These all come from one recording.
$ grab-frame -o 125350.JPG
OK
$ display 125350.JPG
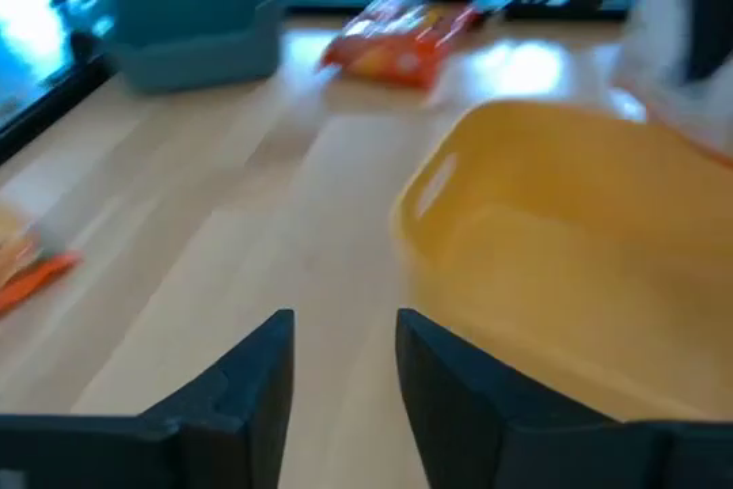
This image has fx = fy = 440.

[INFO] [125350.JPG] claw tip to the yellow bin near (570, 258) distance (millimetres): 221
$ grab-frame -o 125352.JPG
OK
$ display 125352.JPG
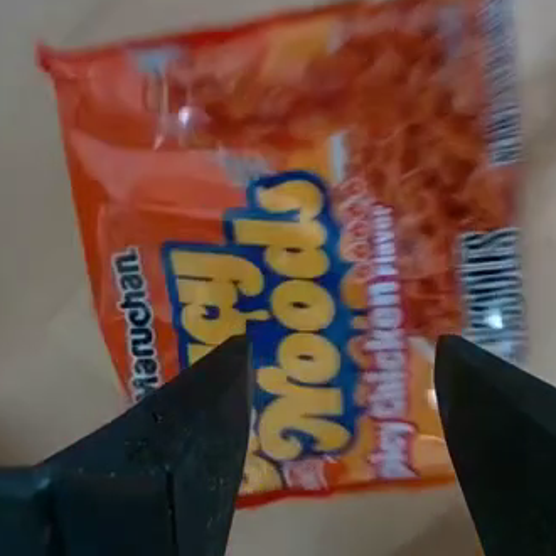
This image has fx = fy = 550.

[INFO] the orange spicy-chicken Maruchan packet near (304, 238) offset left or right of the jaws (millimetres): left by 7
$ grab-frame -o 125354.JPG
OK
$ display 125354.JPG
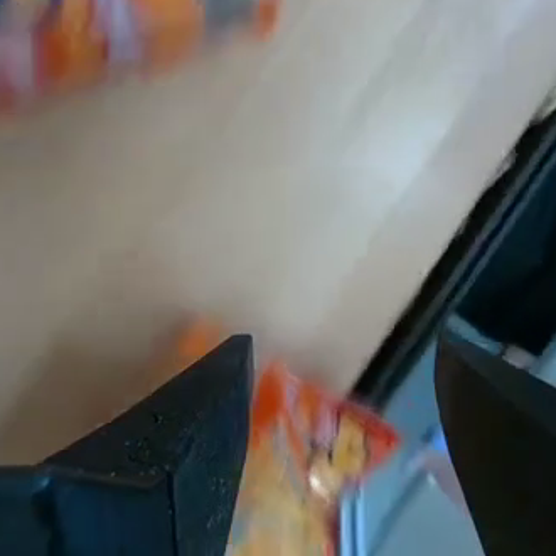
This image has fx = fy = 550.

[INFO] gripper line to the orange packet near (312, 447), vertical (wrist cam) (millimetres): down by 78
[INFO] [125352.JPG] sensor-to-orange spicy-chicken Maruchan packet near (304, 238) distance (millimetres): 128
